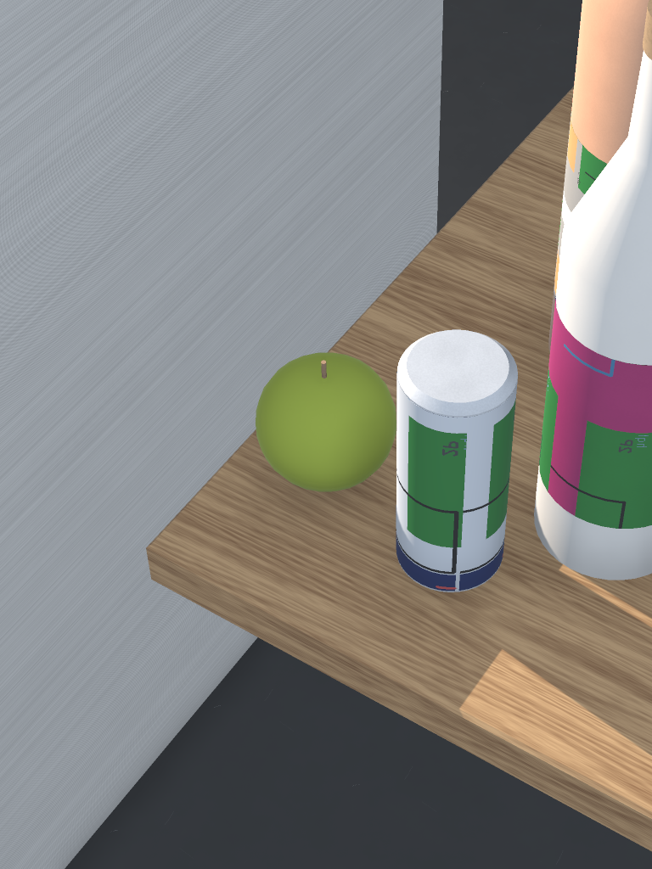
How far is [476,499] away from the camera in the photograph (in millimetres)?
771

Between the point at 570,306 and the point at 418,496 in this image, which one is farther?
the point at 418,496

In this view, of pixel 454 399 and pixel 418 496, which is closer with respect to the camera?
pixel 454 399

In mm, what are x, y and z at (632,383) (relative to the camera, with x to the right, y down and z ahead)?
(131, -22, 726)

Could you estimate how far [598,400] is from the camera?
0.742 meters

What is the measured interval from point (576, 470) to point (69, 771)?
87.3 centimetres

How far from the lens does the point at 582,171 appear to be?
0.819m

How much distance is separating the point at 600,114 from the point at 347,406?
0.602 feet

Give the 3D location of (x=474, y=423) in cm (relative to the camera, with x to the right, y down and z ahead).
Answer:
(6.4, -0.5, 73.2)

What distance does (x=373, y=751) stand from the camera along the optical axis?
5.517 feet

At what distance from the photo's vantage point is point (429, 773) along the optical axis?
1663 mm

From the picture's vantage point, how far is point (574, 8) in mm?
2532

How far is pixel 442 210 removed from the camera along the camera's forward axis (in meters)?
2.230

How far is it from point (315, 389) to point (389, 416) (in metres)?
0.041

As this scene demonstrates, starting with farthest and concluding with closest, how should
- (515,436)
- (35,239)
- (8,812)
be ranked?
(8,812) > (35,239) > (515,436)

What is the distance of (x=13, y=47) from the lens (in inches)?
41.46

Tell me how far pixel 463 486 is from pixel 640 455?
0.080 m
